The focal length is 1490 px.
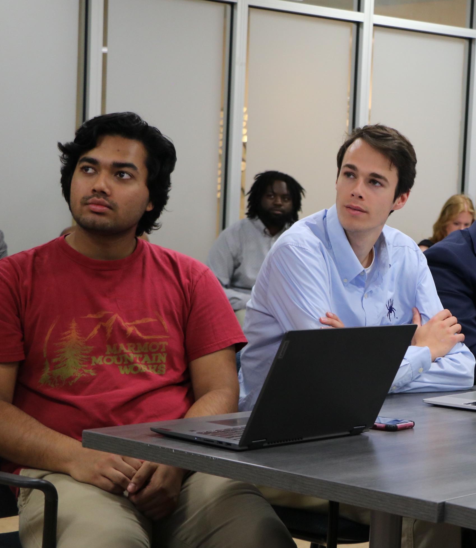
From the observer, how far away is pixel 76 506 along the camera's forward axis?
9.46 ft

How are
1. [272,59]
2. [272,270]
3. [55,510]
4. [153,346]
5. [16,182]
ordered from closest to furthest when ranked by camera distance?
[55,510] → [153,346] → [272,270] → [16,182] → [272,59]

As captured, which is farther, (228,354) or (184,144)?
(184,144)

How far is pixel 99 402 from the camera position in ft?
10.9

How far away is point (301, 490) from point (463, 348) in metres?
2.19

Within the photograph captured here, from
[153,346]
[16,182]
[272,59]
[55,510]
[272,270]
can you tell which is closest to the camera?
[55,510]

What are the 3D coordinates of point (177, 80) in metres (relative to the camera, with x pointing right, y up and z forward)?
(-0.43, 1.39, 10.74)

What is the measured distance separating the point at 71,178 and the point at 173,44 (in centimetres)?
691

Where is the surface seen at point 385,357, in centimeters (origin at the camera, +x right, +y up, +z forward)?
(26, -15, 261)

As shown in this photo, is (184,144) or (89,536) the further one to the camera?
(184,144)

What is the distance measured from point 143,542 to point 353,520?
652 millimetres

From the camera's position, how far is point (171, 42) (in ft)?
35.0

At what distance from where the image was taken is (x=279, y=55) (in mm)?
11549

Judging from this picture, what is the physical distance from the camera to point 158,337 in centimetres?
357

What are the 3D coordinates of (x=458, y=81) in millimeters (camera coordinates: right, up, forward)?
(1935, 1690, 13120)

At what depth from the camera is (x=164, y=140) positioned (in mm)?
4002

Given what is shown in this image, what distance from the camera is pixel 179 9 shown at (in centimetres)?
1070

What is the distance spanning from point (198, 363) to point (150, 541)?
0.69 meters

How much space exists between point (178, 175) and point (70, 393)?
7.55 metres

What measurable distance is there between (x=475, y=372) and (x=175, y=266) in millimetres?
1212

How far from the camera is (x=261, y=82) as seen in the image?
11.4 metres

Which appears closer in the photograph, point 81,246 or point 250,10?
point 81,246

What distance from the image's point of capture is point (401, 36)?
12547 millimetres
